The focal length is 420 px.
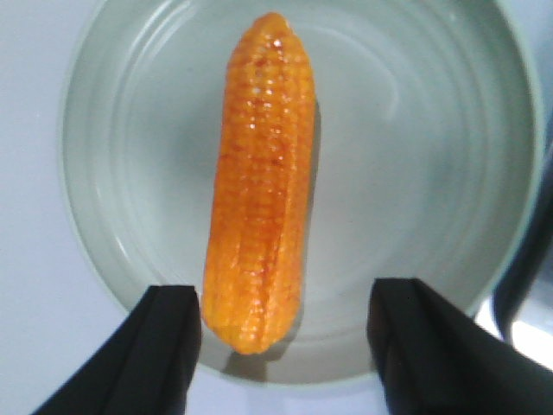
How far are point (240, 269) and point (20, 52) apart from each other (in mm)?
180

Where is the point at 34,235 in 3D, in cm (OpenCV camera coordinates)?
(-13.5, 2.2, 24.3)

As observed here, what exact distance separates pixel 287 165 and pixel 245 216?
0.084ft

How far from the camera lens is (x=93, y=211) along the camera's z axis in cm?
20.5

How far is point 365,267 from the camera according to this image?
19.5 centimetres

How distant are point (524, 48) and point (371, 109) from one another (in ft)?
0.198

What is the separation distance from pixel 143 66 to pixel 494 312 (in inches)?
7.36

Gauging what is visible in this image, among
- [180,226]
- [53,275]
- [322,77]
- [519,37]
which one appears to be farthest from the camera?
[53,275]

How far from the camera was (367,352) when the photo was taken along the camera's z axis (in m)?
0.180

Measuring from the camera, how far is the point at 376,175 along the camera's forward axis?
0.628 ft

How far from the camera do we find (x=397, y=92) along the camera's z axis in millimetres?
186

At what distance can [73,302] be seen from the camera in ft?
0.790

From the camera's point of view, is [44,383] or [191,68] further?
[44,383]

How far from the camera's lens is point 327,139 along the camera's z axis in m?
0.195

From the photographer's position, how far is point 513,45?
0.506 feet

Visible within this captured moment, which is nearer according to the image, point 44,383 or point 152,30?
point 152,30

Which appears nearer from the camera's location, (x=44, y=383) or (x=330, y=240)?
(x=330, y=240)

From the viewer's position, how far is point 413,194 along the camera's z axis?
0.188 meters

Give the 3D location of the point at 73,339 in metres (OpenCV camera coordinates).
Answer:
(-0.113, 0.080, 0.242)

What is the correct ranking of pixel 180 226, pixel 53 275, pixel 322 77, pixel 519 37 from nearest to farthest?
pixel 519 37
pixel 322 77
pixel 180 226
pixel 53 275

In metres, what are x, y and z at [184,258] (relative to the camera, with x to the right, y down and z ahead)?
(-0.045, 0.030, 0.214)

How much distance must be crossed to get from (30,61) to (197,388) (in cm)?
19.9

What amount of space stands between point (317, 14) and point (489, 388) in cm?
16.5
